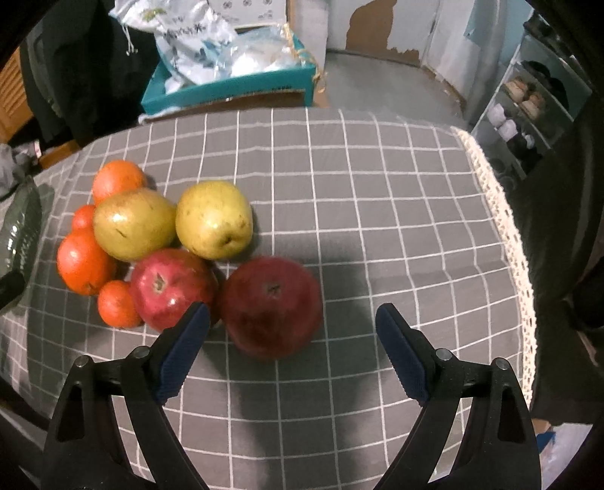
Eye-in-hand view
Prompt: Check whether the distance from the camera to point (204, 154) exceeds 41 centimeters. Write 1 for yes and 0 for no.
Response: 0

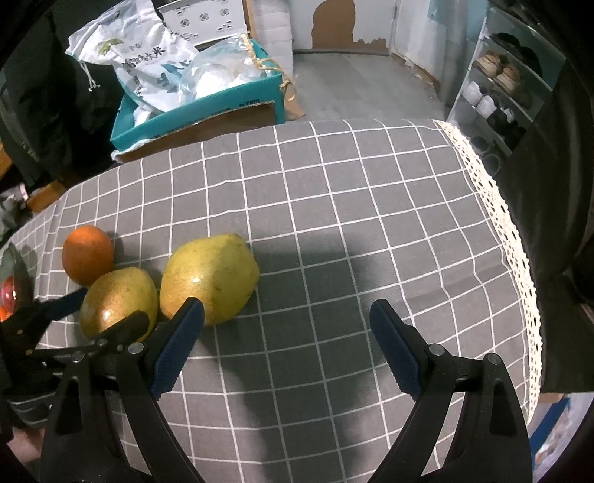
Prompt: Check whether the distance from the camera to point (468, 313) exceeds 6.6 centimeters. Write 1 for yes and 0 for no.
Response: 1

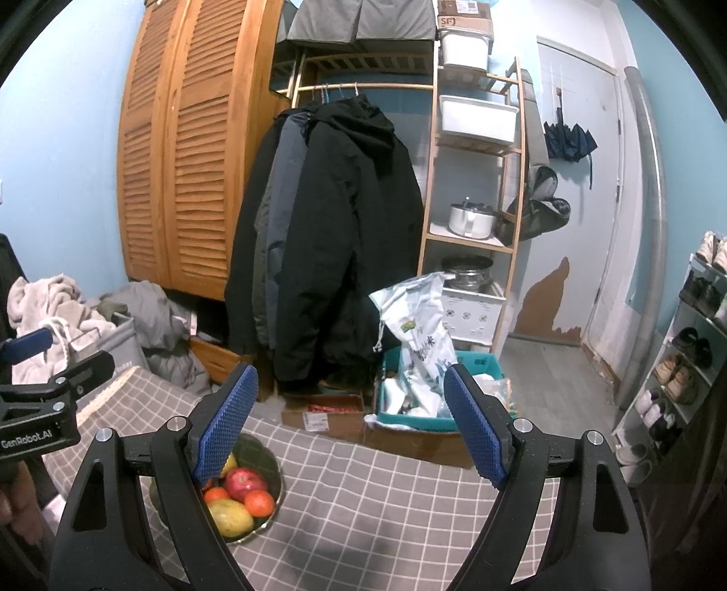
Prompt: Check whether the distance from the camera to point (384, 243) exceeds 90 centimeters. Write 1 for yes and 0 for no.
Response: 0

